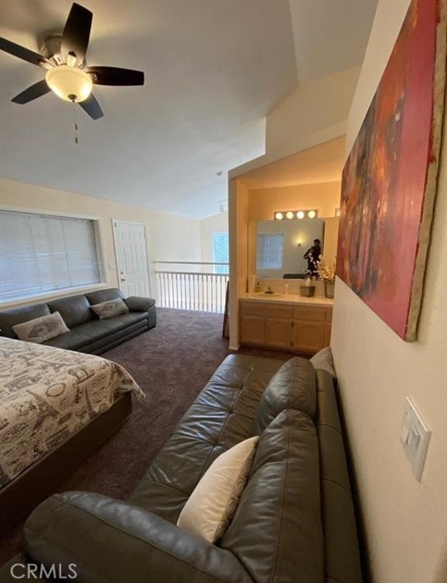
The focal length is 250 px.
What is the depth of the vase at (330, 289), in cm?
331.8
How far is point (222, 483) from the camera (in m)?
0.873
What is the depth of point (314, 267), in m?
3.494
